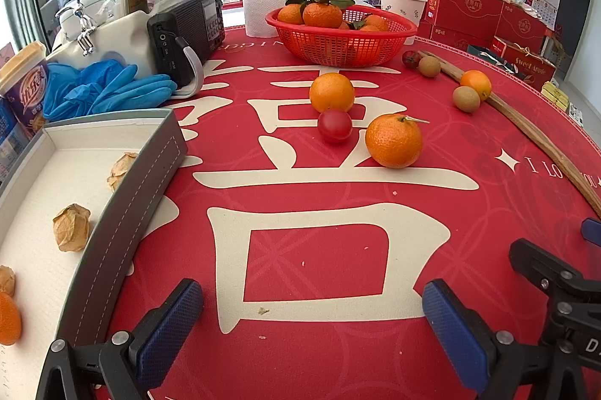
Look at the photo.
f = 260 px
the small red cherry tomato @ (x=334, y=125) how wide
Report lengths in inches. Roughly is fine. 1 inch
The small brown kiwi-like fruit @ (x=466, y=99) or the small red cherry tomato @ (x=334, y=125), farther from camera? The small brown kiwi-like fruit
Camera distance of the dark red fruit @ (x=410, y=58)? Report lengths in inches. Roughly is fine. 9 inches
